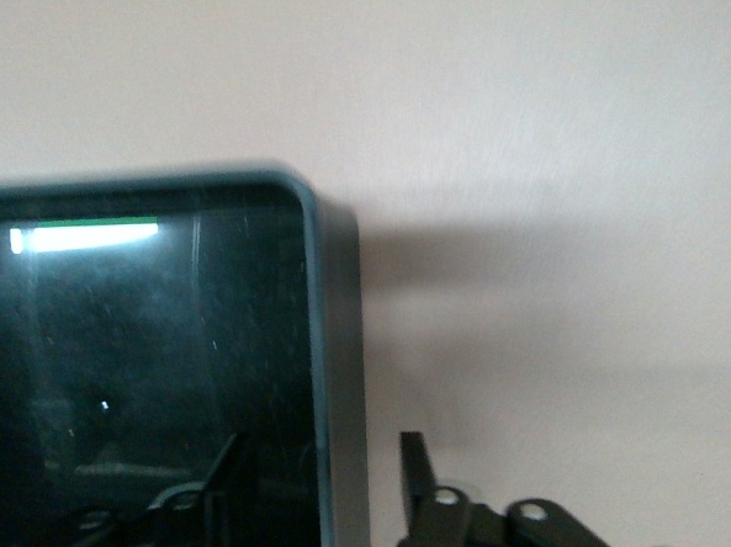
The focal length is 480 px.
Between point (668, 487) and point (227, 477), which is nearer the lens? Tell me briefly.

Depth-wise, of point (227, 477) and point (668, 487), the nearer is point (227, 477).

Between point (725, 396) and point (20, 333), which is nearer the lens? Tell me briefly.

Depth-wise, of point (20, 333) and point (725, 396), the nearer is point (725, 396).

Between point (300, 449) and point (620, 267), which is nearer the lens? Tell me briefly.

Depth-wise, of point (620, 267) and point (300, 449), the nearer is point (620, 267).

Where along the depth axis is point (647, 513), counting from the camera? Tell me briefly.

The range from the camera to point (647, 513) is 0.224 m.

